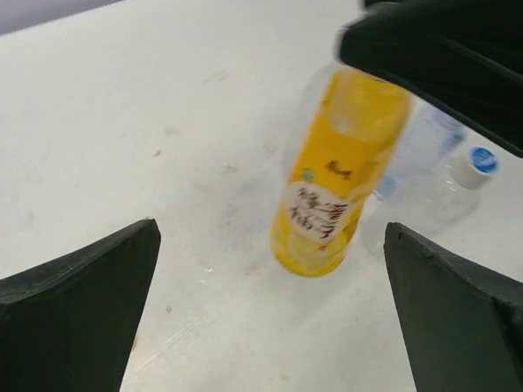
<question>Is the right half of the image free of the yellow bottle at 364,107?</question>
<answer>no</answer>
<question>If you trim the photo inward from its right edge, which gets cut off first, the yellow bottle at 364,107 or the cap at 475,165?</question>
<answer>the cap</answer>
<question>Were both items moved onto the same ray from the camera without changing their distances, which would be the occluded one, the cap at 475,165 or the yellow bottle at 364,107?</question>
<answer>the cap</answer>
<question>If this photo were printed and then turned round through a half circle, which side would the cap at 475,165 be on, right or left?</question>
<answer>left</answer>
